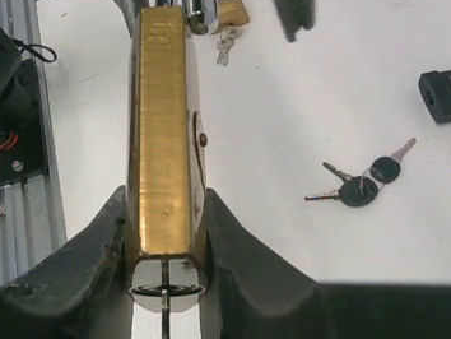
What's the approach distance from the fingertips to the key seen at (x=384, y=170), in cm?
21 cm

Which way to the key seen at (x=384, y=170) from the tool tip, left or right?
Right

